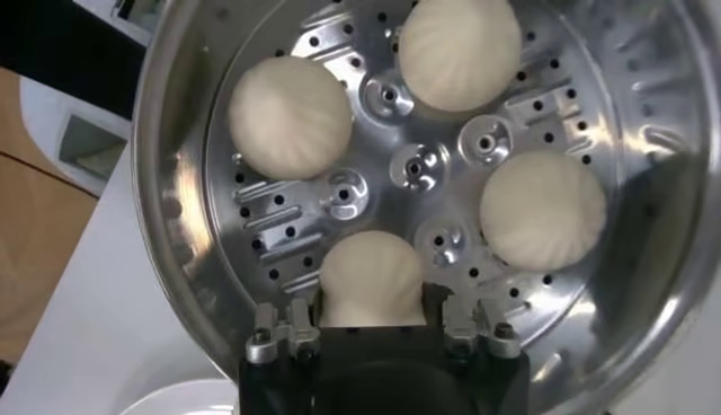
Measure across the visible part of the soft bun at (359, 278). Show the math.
Actual size ≈ 6.4 cm
Edges: (320, 278), (423, 278)
Size in pixels = 423 − 320 = 103 px
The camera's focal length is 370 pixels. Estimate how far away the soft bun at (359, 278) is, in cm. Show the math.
Distance from the camera = focal length × actual size ÷ size in pixels = 370 × 6.4 ÷ 103 = 23.0 cm
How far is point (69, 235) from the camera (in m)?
1.169
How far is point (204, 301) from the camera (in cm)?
22.3
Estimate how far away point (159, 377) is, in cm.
40.1
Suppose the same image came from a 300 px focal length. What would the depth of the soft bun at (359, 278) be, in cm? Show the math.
Distance from the camera = focal length × actual size ÷ size in pixels = 300 × 6.4 ÷ 103 = 18.6 cm
